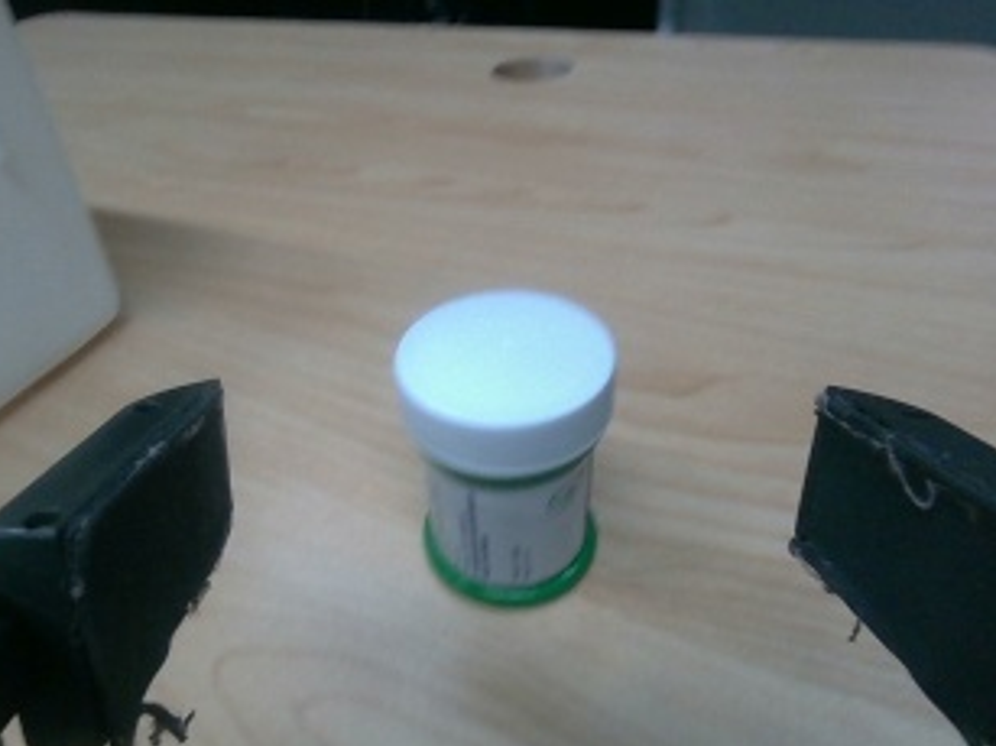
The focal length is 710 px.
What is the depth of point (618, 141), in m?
0.33
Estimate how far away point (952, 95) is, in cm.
34.1
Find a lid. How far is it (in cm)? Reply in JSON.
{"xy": [507, 355], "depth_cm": 12.9}
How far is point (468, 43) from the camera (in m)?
0.48
